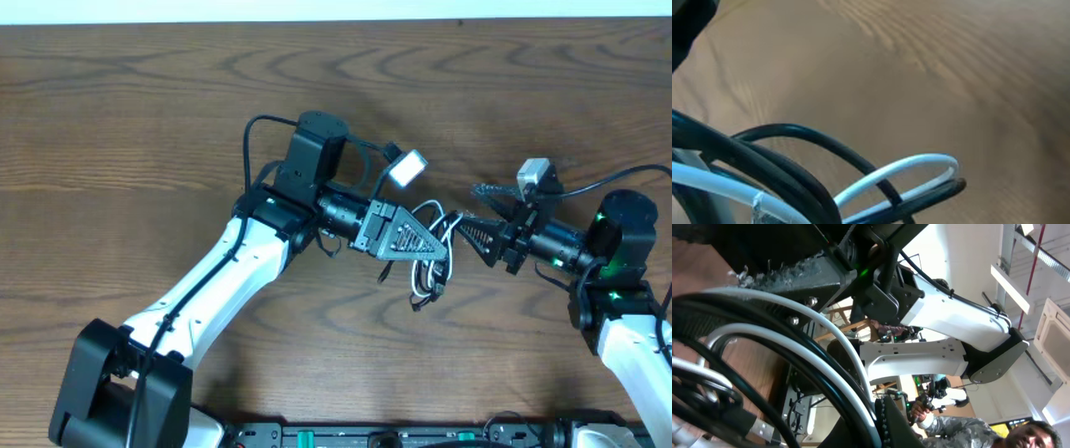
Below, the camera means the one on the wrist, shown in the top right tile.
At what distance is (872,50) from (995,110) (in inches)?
8.72

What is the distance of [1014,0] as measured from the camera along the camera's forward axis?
0.488m

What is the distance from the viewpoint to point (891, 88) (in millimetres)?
483

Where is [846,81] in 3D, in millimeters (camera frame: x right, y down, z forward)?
(-27, -38, 537)

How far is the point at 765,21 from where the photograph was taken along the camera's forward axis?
80.7cm

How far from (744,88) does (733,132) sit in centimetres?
9.5

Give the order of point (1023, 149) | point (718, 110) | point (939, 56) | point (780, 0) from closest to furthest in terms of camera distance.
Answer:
point (1023, 149) → point (939, 56) → point (718, 110) → point (780, 0)

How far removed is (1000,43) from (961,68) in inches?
1.92

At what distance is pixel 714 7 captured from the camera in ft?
0.520

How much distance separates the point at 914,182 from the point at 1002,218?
8.9cm

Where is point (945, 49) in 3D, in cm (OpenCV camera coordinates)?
(8.4, -7.0, 48.5)

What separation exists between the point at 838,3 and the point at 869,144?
0.352m

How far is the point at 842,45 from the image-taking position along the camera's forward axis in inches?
24.00

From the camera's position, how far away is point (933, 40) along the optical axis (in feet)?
1.677

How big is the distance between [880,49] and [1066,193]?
0.316m

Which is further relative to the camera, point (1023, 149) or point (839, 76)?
point (839, 76)

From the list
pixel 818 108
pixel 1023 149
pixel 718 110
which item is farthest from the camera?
pixel 718 110

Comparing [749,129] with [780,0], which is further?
[780,0]

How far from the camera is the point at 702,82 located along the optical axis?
0.734 m

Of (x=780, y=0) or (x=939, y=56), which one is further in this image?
(x=780, y=0)

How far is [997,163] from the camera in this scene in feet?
1.123

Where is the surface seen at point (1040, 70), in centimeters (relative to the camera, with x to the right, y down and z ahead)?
(15.7, -3.7, 38.8)

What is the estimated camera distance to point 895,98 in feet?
1.531
